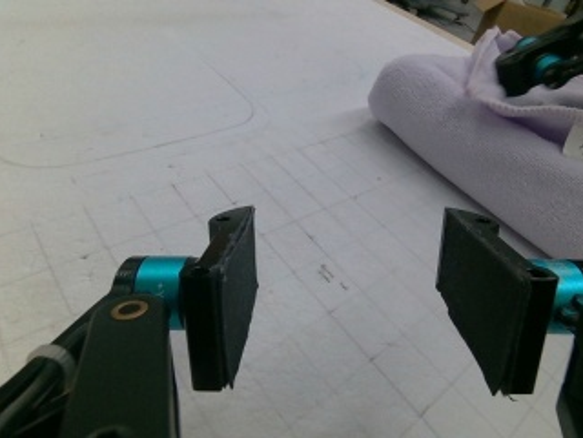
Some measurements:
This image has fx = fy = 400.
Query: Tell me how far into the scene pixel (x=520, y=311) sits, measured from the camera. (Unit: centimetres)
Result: 7cm
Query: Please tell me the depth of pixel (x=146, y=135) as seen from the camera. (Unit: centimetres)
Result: 22cm
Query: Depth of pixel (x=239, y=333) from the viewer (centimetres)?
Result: 8cm
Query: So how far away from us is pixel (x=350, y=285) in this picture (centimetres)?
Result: 17cm
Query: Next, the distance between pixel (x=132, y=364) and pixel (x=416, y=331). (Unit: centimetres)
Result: 13cm
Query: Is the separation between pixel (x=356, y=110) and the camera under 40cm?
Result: yes
